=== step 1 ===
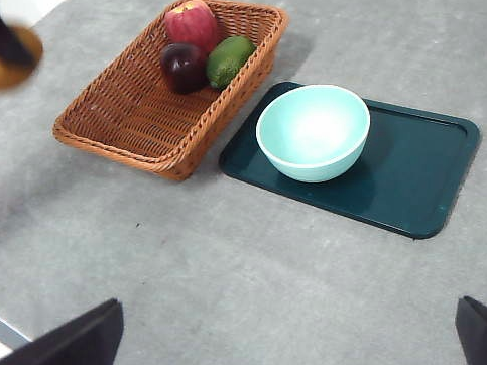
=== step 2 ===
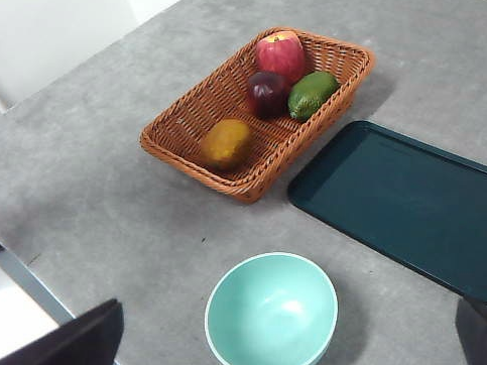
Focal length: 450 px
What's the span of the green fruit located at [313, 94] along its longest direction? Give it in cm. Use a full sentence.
The longest visible dimension of the green fruit located at [313, 94] is 7.5 cm.

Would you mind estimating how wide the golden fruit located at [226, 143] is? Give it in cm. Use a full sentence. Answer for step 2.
To fit around the golden fruit located at [226, 143], the fingers should spread 6.4 cm.

